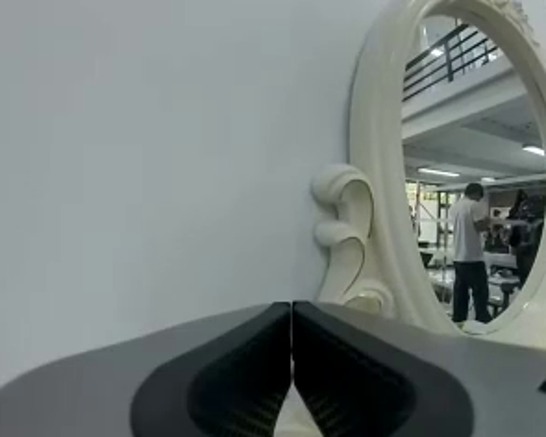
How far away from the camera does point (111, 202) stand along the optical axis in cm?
28.8

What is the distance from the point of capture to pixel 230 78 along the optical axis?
30.4 centimetres

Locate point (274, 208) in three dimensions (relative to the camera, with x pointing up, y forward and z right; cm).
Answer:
(1.2, 32.4, 0.2)

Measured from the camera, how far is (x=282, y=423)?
298mm

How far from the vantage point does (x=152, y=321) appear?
0.301 meters

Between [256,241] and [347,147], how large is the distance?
163 millimetres

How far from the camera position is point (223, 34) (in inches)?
11.70

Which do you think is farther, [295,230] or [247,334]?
[295,230]

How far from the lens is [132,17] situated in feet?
0.899

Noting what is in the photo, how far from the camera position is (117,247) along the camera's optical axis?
29.2cm

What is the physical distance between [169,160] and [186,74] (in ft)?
0.339

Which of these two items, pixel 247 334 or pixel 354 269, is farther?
pixel 354 269

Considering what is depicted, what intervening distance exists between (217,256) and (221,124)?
0.149m

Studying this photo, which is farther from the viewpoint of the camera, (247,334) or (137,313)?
(137,313)

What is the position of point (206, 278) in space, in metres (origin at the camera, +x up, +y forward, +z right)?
(-0.068, 0.312, -0.074)

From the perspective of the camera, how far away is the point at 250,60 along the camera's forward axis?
306mm

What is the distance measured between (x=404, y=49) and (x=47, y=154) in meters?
0.461

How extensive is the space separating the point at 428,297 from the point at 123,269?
1.148ft

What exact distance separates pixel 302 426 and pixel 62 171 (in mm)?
396

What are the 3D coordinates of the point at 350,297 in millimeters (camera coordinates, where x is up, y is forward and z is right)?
(-87, 298, 83)

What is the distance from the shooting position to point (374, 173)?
11.51 inches
